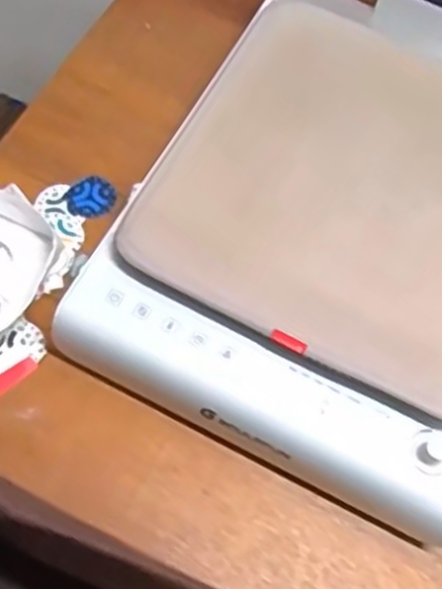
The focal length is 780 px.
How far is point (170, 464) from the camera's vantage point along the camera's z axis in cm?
76.5

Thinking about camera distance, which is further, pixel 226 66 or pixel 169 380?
pixel 226 66

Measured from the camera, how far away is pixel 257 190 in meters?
0.771

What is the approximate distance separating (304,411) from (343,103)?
1.057 ft

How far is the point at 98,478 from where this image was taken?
76.6 centimetres

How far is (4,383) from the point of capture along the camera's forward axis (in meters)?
0.781

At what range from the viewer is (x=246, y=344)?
0.740 m

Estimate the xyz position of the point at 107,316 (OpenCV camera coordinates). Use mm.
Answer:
(-109, 22, 745)

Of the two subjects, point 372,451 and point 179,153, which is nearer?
point 372,451

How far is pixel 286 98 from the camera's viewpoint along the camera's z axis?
0.803 meters

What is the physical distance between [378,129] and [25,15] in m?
1.395

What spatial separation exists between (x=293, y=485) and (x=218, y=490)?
0.240 ft

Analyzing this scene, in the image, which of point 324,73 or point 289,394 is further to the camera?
point 324,73

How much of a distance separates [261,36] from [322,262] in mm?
265

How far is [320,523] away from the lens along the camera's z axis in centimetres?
74.3

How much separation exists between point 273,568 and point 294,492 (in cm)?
7.4

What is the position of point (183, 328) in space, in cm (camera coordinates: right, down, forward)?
(-3.6, 3.3, 74.4)

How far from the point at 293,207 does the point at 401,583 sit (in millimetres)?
374

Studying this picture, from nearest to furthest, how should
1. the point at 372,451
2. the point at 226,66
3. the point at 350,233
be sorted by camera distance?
the point at 372,451 < the point at 350,233 < the point at 226,66

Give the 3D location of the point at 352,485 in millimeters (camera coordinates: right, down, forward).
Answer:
(119, 174, 705)

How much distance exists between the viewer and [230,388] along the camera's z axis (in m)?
0.732

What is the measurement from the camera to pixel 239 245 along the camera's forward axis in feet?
2.489

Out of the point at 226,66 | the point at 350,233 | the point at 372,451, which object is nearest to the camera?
the point at 372,451
